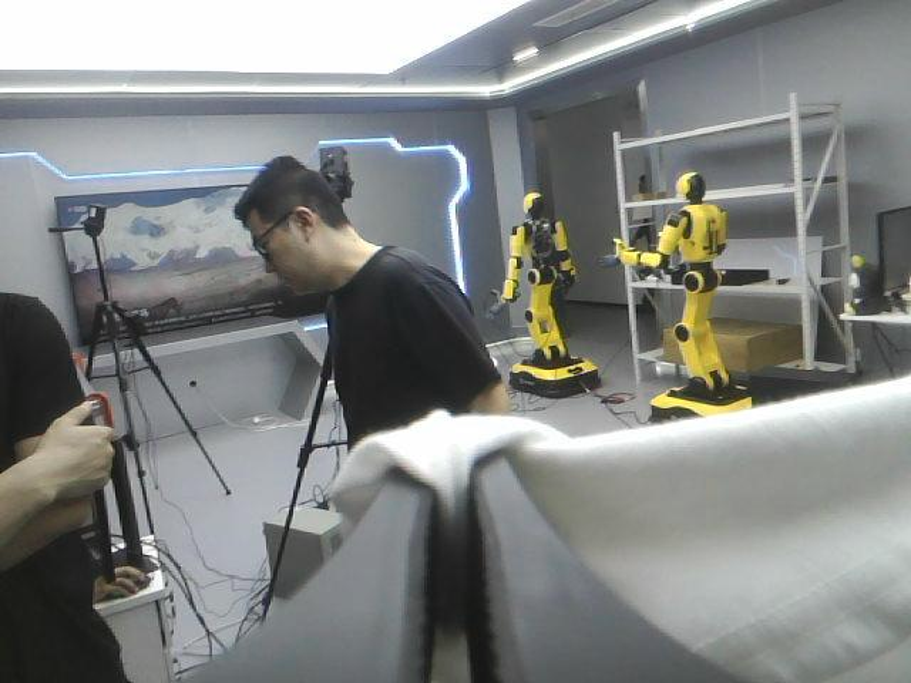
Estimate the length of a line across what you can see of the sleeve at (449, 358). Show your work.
Real span ≈ 21.8 cm
Opposite edges: (418, 282), (468, 403)
Span in pixels = √((468 - 418)² + (403 - 282)²) = 131 px
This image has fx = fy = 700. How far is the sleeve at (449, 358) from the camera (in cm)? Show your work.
Depth = focal length · real span / span in pixels = 700 · 21.8 / 131 = 116.5 cm
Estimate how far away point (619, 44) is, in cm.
462.0
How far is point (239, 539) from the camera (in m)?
3.053
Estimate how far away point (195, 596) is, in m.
2.651
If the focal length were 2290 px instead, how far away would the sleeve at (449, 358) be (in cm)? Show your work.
Depth = focal length · real span / span in pixels = 2290 · 21.8 / 131 = 381.1 cm
